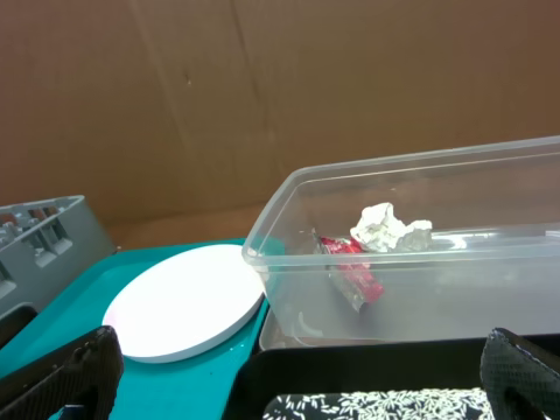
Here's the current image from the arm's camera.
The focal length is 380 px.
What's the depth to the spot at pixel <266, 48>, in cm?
approximately 54.5 cm
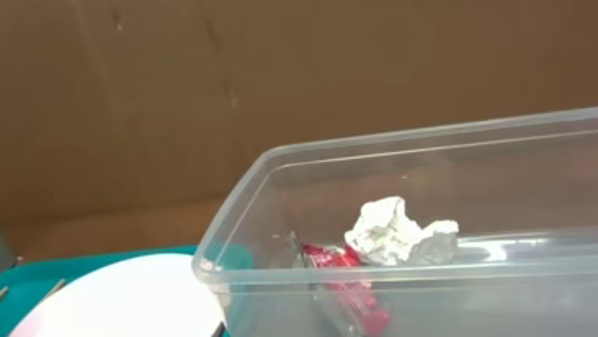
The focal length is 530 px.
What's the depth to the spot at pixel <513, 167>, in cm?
approximately 41.2 cm
